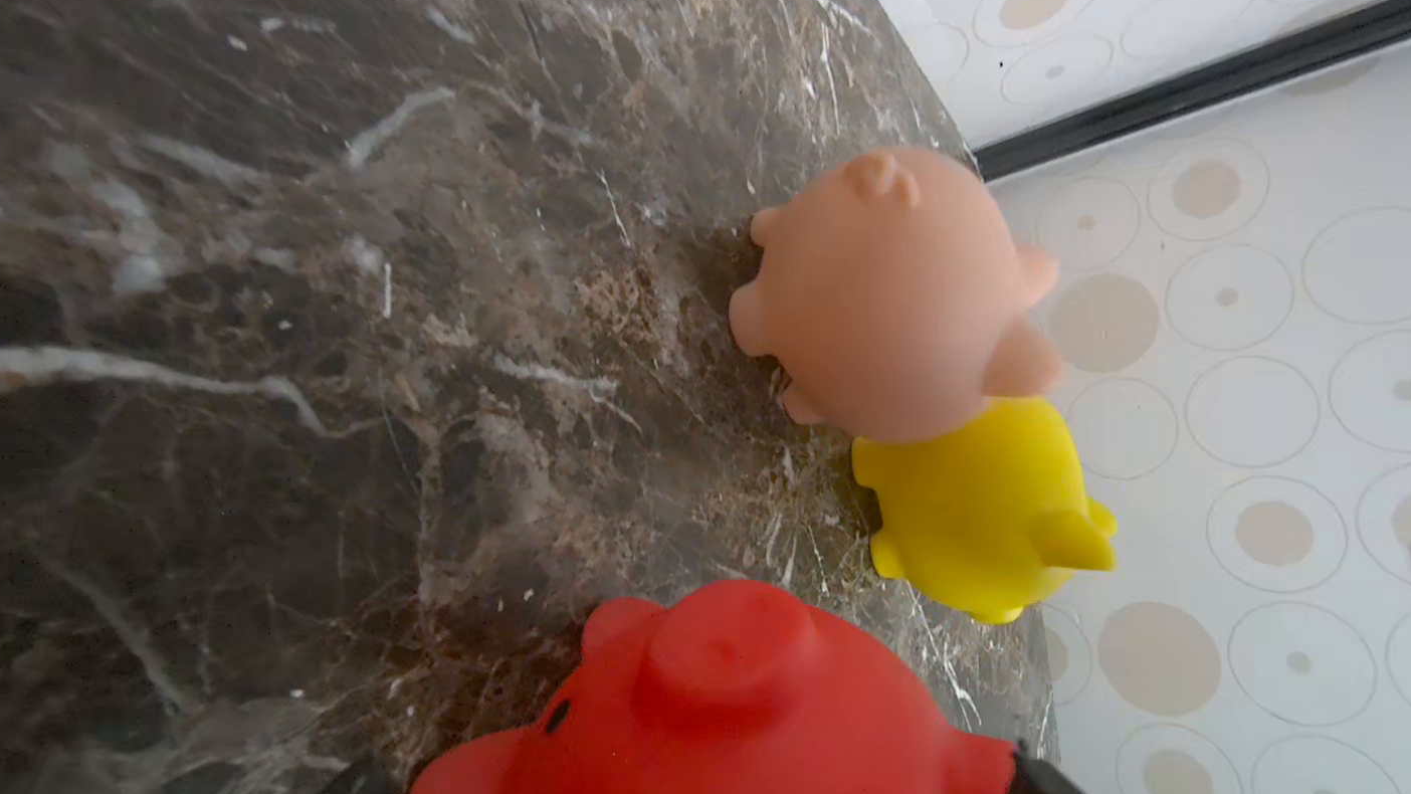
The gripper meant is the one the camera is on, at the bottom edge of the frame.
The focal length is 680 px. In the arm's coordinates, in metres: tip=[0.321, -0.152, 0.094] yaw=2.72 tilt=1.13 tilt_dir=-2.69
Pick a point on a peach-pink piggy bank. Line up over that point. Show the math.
Peach-pink piggy bank: pixel (898, 287)
Spot straight below the gripper: (377, 741)
Gap right in the image ≈ 0.133 m
Gap up in the image ≈ 0.131 m
Image right, in the arm's axes = (cos(yaw), sin(yaw)) = (cos(2.72), sin(2.72)) = (-0.912, 0.409)
Image up, in the arm's axes = (-sin(yaw), cos(yaw)) = (-0.409, -0.912)
Move = gap right * image right + gap up * image up = 0.133 * (-0.912, 0.409) + 0.131 * (-0.409, -0.912) = (-0.175, -0.065) m
Goal = tip + move = (0.321, -0.152) + (-0.175, -0.065) = (0.146, -0.217) m
Length of the move = sqrt((-0.175)^2 + (-0.065)^2) = 0.187 m
Lined up before moving (within 0.02 m)? 0.187 >= 0.02, so no
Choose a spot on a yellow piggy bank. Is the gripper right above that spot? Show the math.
Yellow piggy bank: pixel (992, 518)
Spot straight below the gripper: (377, 741)
Gap right in the image ≈ 0.251 m
Gap up in the image ≈ 0.069 m
Image right, in the arm's axes = (cos(yaw), sin(yaw)) = (cos(2.72), sin(2.72)) = (-0.912, 0.409)
Image up, in the arm's axes = (-sin(yaw), cos(yaw)) = (-0.409, -0.912)
Move = gap right * image right + gap up * image up = 0.251 * (-0.912, 0.409) + 0.069 * (-0.409, -0.912) = (-0.257, 0.040) m
Goal = tip + move = (0.321, -0.152) + (-0.257, 0.040) = (0.064, -0.112) m
Length of the move = sqrt((-0.257)^2 + 0.040^2) = 0.260 m
Lined up (within 0.02 m)? 0.260 >= 0.02, so no
